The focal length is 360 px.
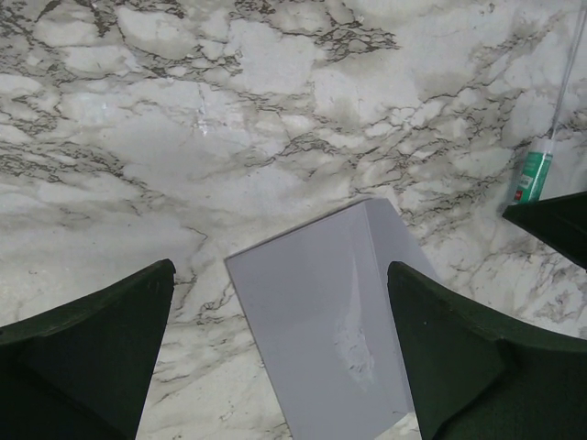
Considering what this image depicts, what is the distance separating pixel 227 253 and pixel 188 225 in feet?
0.10

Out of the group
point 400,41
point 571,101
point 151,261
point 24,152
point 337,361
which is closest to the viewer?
point 24,152

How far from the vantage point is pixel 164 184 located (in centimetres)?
21.1

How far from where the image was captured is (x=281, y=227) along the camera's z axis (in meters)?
0.25

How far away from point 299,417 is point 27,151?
261 millimetres

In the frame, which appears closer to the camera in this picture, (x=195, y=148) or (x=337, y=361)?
(x=195, y=148)

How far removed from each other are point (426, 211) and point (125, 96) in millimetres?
240

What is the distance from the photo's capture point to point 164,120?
0.20m

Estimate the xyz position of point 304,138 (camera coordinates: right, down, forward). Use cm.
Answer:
(0.5, -5.8, 24.3)

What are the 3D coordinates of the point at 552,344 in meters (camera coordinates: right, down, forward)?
(0.047, 0.022, 0.066)

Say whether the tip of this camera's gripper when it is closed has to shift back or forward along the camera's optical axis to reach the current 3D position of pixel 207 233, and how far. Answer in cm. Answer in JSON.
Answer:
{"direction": "forward", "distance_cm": 7.9}

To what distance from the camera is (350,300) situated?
11.28 inches

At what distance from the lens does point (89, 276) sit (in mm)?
202

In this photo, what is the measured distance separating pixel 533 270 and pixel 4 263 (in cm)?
46.6

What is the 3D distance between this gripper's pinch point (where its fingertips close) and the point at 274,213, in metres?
0.10

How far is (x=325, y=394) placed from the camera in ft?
0.96

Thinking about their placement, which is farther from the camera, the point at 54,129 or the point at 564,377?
the point at 54,129

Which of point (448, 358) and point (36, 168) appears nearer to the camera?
point (448, 358)

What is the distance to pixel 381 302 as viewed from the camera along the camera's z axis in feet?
0.99

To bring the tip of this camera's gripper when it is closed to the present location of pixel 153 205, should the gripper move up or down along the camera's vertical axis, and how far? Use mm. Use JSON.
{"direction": "up", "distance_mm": 30}

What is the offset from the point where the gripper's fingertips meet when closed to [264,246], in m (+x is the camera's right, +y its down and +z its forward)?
(-0.015, -0.004, 0.096)

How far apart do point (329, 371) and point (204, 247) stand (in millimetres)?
149

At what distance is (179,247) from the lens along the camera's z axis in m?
0.22

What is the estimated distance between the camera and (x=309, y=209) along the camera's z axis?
257 mm

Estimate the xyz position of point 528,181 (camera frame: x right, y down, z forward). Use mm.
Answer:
(217, -40, 333)

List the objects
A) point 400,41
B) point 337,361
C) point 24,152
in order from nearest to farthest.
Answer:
point 24,152
point 400,41
point 337,361

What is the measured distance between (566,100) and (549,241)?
0.524 ft
